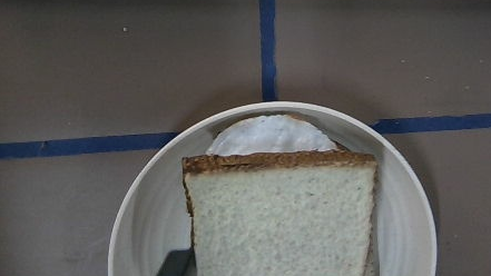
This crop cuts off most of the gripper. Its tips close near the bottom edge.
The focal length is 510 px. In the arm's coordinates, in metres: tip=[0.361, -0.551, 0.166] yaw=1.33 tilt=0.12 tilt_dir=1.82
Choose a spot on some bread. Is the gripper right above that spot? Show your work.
Bread: at (283, 218)
Going straight down, the gripper lands at: (303, 171)
Offset right in the picture ≈ -0.011 m
Offset up in the picture ≈ -0.027 m
Picture right, in the arm's axes = (cos(yaw), sin(yaw)) = (cos(1.33), sin(1.33)) = (0.238, 0.971)
Picture up, in the arm's axes = (-sin(yaw), cos(yaw)) = (-0.971, 0.238)
Move = offset right × picture right + offset up × picture up = -0.011 × (0.238, 0.971) + (-0.027) × (-0.971, 0.238) = (0.024, -0.017) m
Goal = tip + move = (0.361, -0.551) + (0.024, -0.017) = (0.385, -0.568) m
Distance to move = √(0.024² + (-0.017)²) = 0.029 m
Lined up (within 0.02 m)? 0.029 ≥ 0.02, so no
